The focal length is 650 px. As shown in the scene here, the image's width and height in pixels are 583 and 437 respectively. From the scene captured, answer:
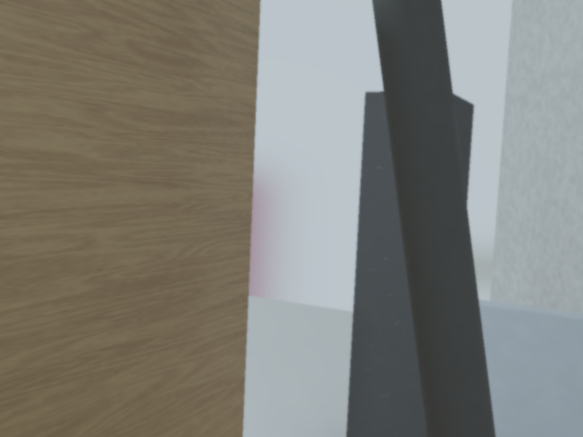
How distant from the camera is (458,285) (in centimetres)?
48.1

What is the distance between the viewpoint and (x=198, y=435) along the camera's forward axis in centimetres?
54.6

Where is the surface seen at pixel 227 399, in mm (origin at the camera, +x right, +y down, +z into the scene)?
(-58, 162, 583)

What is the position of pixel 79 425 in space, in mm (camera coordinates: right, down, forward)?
(-138, 135, 419)

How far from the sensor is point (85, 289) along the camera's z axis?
41.4cm

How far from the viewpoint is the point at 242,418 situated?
61.0 cm

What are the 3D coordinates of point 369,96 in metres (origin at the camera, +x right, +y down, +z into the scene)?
(0.279, -0.437, 2.353)

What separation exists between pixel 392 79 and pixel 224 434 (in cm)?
34.0

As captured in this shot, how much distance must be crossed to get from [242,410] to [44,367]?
0.259m

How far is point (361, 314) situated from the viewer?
7.915ft

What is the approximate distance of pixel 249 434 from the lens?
109.60 inches

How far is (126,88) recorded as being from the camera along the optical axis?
43.4cm

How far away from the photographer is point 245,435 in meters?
2.771

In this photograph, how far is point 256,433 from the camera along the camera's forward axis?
2.799m
